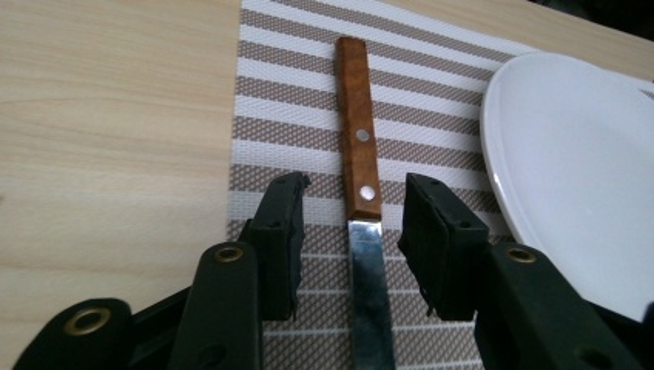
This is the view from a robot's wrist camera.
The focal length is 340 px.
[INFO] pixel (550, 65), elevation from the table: 1.7 centimeters
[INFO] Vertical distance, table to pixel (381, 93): 0.0 centimeters
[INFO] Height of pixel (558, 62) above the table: 1.8 centimeters
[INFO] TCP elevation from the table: 2.0 centimeters
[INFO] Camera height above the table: 11.6 centimeters
